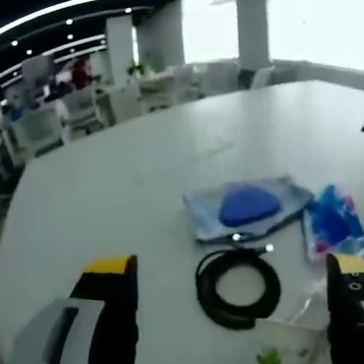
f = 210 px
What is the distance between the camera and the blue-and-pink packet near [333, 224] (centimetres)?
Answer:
about 25.1 cm
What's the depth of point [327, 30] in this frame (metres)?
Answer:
about 1.477 m
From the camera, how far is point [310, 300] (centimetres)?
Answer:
about 19.2 cm
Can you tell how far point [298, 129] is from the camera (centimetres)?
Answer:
about 61.2 cm
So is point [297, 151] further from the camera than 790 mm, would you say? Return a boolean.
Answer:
false
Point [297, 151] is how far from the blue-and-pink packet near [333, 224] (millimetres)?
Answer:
about 291 mm
